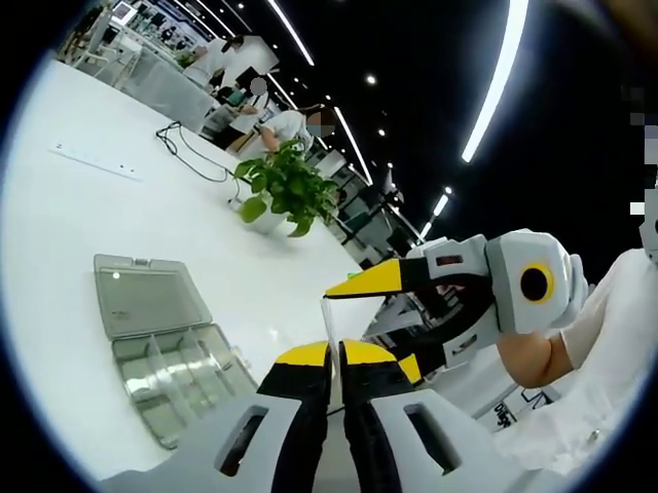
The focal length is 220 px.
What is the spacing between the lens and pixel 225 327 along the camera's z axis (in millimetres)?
311

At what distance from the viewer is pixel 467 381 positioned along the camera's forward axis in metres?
1.66

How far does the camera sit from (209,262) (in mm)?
391

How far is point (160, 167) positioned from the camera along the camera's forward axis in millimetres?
423

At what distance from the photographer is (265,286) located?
0.51 metres

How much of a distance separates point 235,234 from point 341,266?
0.85 metres

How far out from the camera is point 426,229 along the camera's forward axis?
17.118ft

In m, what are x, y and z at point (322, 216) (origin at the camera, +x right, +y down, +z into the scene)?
(-0.038, -0.095, 0.698)

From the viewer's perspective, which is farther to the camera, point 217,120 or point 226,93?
point 226,93

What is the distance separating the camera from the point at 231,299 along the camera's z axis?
0.38 meters

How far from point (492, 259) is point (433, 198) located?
5071mm

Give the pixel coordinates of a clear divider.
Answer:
[329, 320]

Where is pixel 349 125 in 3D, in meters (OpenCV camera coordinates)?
(0.364, -2.909, 4.703)

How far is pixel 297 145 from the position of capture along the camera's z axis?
0.69 meters

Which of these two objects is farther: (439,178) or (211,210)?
(439,178)

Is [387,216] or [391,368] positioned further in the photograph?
[387,216]

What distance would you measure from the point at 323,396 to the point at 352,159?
5835 mm

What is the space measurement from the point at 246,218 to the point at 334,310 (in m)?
0.43
